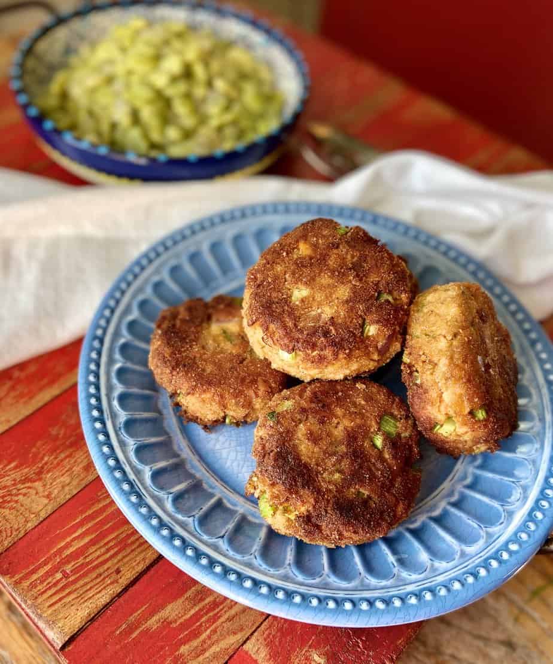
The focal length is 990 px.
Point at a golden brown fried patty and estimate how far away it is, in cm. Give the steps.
Location: (460, 370)
Edge pixels: (446, 284), (473, 453)
Apparent size = sqrt((473 - 446)^2 + (453 - 284)^2) = 171 px
True size: about 7.3 cm
Distance = focal length * true size / apparent size = 990 * 7.3 / 171 = 42.3 cm
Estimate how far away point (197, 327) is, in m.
0.465
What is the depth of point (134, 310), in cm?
49.0
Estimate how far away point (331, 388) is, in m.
0.430
